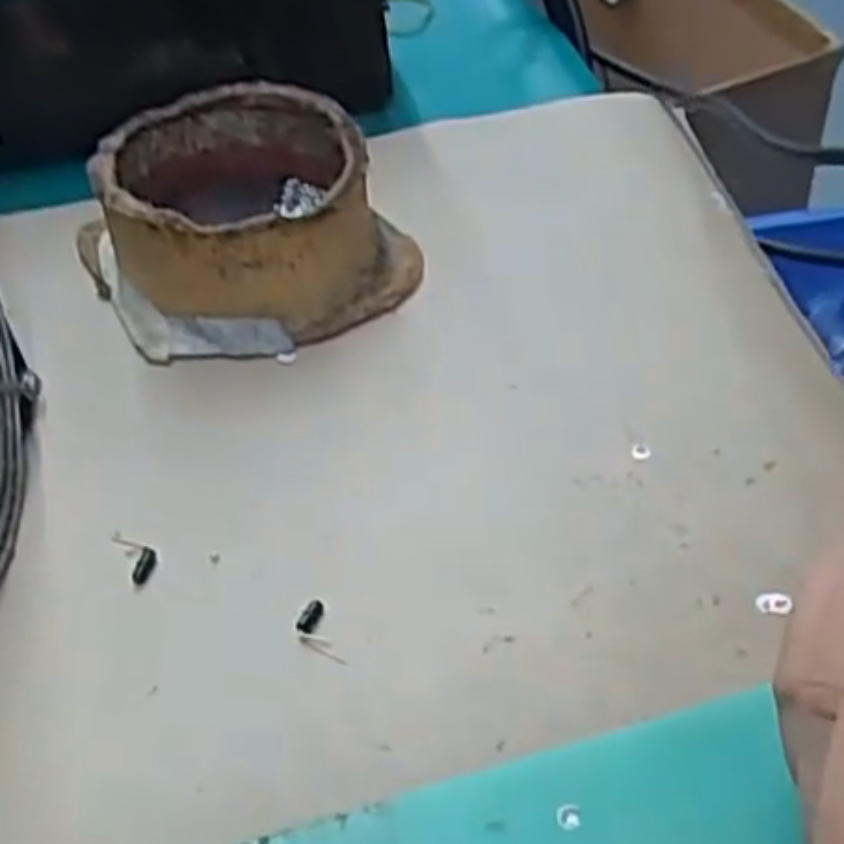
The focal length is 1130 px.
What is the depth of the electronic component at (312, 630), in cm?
28.5
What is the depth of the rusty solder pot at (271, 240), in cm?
36.4
